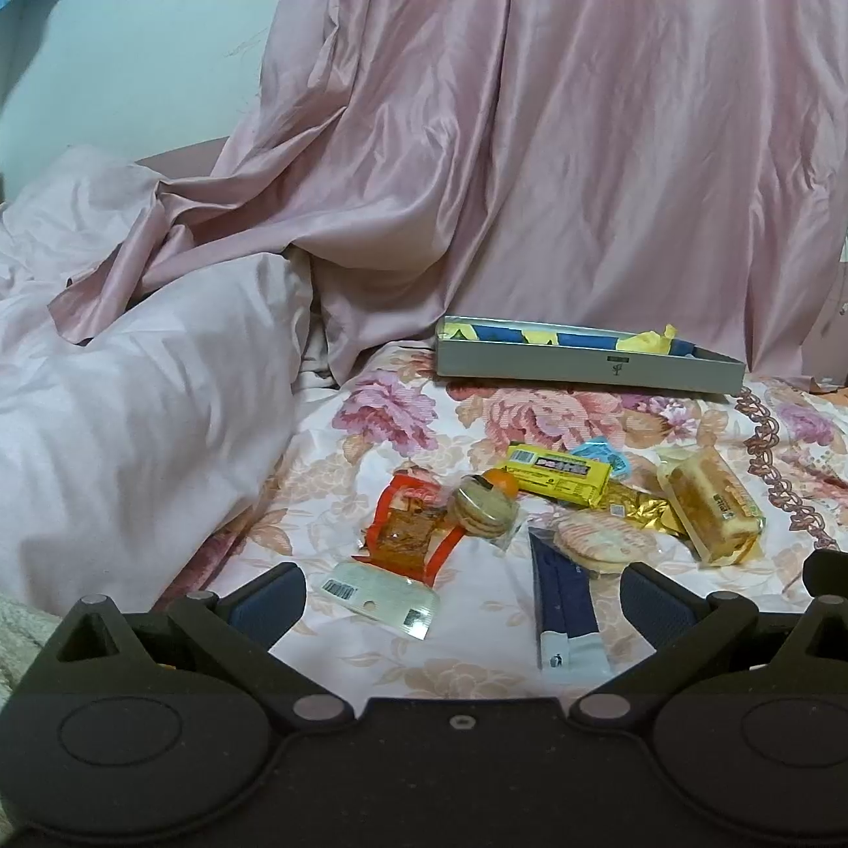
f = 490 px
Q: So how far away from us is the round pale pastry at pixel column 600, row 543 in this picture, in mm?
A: Roughly 340 mm.
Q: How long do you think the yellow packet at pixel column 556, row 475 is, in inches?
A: Roughly 3.8 in.
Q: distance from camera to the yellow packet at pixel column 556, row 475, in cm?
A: Roughly 43.8 cm.
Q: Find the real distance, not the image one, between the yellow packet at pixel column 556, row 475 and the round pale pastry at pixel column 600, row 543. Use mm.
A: Roughly 109 mm.
